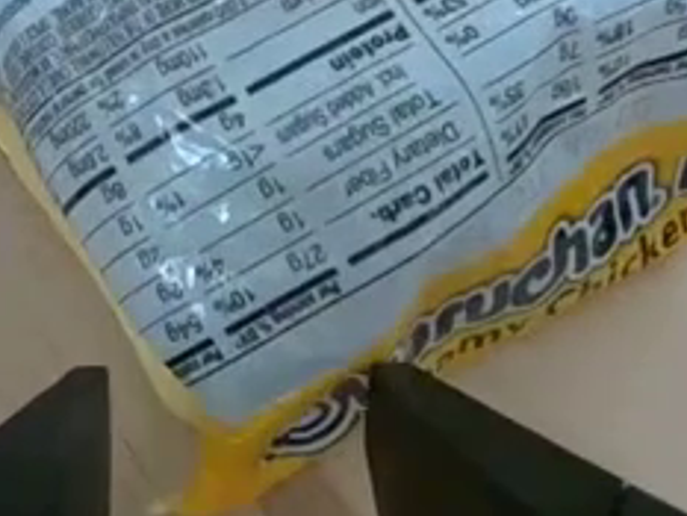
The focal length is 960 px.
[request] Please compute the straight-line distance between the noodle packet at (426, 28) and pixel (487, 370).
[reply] They're about 0.053 m apart.
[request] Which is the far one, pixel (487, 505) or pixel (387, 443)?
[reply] Probably pixel (387, 443).
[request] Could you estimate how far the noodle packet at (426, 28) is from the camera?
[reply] Its depth is about 0.110 m.
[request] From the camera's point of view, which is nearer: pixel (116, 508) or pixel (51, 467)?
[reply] Should be pixel (51, 467).
